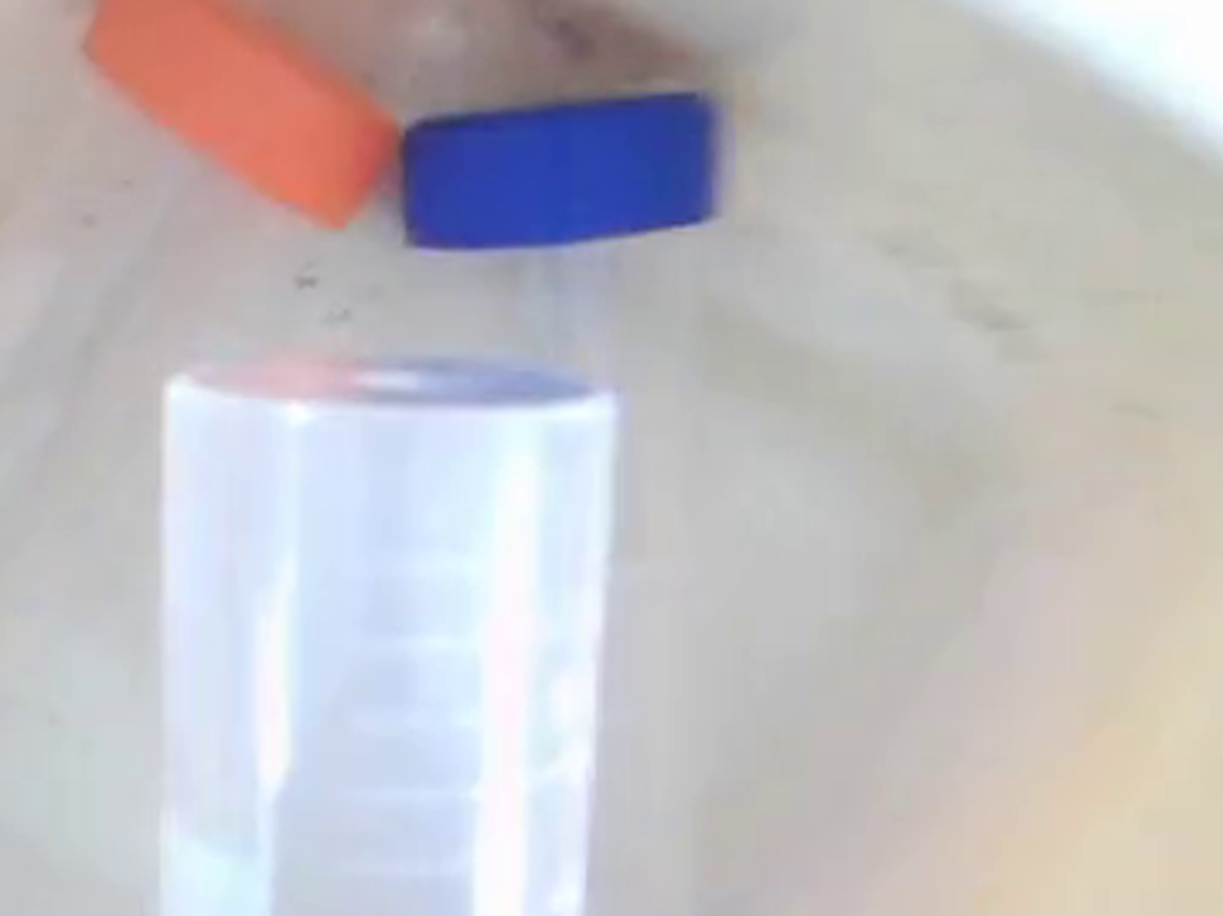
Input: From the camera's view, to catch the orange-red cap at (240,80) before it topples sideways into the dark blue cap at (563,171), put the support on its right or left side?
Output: Right.
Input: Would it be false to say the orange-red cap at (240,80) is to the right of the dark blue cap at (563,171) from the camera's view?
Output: Yes.
